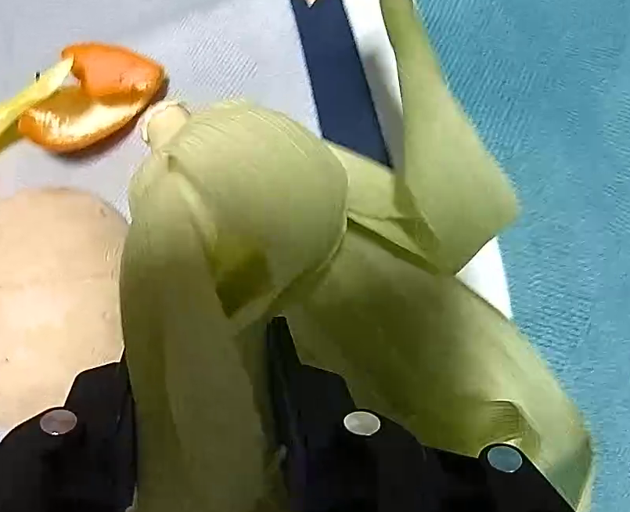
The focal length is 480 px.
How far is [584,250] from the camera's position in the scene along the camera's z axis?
5.18 inches

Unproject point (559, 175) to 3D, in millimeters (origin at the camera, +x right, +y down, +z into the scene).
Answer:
(79, -23, 138)

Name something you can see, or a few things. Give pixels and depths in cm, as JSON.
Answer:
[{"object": "worktop", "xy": [568, 85], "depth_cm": 14.3}]

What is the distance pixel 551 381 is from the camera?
0.387 feet

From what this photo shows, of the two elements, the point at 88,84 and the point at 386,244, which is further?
the point at 88,84

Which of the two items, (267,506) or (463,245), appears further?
(463,245)

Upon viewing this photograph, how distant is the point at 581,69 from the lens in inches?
5.62

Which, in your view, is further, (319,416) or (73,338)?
(73,338)

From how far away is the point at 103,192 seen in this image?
0.168 m

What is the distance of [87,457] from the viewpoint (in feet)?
0.230

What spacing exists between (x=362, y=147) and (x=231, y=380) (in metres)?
0.091

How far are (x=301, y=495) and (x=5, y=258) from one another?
11.8 centimetres

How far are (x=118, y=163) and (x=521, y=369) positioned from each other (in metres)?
0.155

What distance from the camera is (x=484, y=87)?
5.84 inches

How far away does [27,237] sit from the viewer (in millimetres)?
135

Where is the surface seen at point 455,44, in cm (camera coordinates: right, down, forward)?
(5.3, -7.2, 15.4)

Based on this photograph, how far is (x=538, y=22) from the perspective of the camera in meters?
0.149
